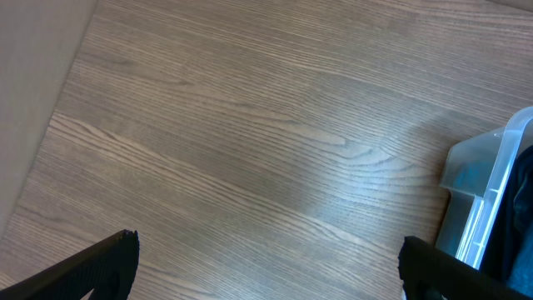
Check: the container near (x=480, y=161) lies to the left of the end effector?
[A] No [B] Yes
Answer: [A]
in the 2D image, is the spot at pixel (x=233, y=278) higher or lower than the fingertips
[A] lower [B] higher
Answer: [A]
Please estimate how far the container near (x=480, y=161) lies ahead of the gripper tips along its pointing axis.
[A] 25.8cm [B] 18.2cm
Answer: [B]
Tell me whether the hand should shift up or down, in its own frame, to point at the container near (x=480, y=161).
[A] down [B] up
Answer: [A]
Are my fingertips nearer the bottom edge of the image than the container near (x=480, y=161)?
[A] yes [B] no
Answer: [A]
